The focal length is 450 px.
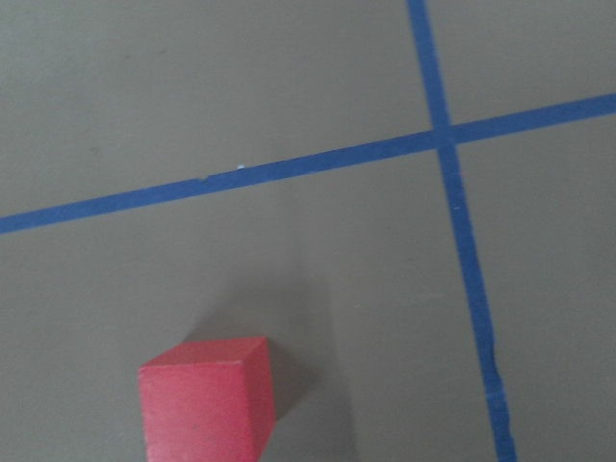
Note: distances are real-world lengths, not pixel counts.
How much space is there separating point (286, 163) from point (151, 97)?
88 mm

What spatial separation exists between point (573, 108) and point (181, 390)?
240 mm

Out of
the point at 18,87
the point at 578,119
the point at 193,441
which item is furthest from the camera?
the point at 18,87

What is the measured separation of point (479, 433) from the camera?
9.51 inches

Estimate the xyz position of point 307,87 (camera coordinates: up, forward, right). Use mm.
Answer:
(81, 249, 0)

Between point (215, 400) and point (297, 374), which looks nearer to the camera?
point (215, 400)

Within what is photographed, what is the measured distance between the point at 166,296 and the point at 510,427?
0.671ft

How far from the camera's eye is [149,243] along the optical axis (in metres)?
0.261

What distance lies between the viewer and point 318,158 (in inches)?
9.80

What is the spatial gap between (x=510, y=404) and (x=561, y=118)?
0.155 m

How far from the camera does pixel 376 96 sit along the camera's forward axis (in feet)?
0.805

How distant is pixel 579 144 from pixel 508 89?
47 mm

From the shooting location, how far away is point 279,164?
25.1 centimetres

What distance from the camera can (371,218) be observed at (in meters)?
0.246

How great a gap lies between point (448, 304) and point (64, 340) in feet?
0.739

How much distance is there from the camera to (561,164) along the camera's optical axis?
236mm

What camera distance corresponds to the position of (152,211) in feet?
0.853

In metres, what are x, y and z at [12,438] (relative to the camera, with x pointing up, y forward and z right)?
(-0.127, 0.273, -0.182)

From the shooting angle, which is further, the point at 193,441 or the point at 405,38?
the point at 405,38

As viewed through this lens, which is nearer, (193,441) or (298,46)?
(193,441)

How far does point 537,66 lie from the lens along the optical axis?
23.6cm

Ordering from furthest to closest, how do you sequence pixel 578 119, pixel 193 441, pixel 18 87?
pixel 18 87, pixel 578 119, pixel 193 441

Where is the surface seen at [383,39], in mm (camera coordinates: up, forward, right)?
(106, 245, 41)
